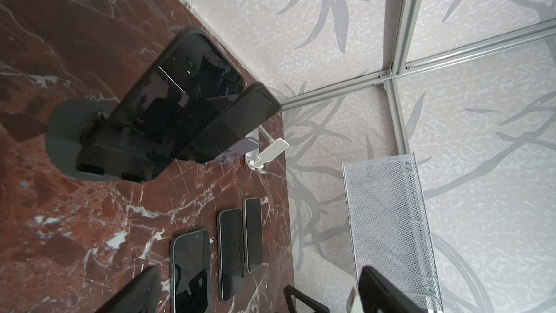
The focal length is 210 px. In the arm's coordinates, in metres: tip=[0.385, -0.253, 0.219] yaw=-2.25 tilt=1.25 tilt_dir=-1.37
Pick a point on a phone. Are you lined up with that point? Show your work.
Phone: pixel (191, 309)
Going straight down, the gripper lands at: (50, 262)
Offset right in the picture ≈ 0.177 m
Offset up in the picture ≈ -0.072 m
Picture right, in the arm's axes = (cos(yaw), sin(yaw)) = (cos(-2.25), sin(-2.25)) = (-0.628, -0.778)
Picture up, in the arm's axes = (-sin(yaw), cos(yaw)) = (0.778, -0.628)
Move = offset right × picture right + offset up × picture up = 0.177 × (-0.628, -0.778) + (-0.072) × (0.778, -0.628) = (-0.167, -0.092) m
Target = tip + move = (0.385, -0.253) + (-0.167, -0.092) = (0.218, -0.345) m
Length of the move = √((-0.167)² + (-0.092)²) = 0.191 m
Lined up (within 0.02 m)? 0.191 ≥ 0.02, so no
